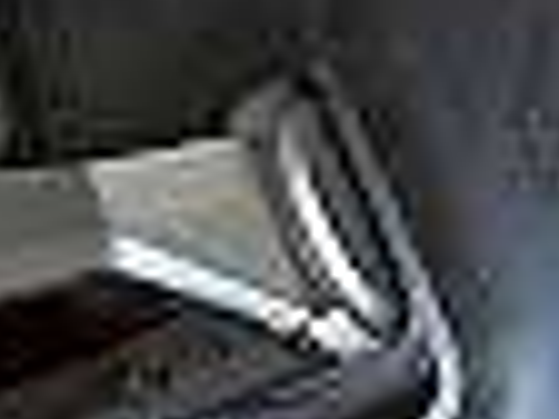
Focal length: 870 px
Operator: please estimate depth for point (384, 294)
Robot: About 37.2 cm.
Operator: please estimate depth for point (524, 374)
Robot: About 39.0 cm.
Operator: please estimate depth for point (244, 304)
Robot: About 31.2 cm.
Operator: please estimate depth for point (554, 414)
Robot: About 38.3 cm.
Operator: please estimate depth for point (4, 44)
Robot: About 54.2 cm.
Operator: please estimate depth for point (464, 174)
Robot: About 40.4 cm.
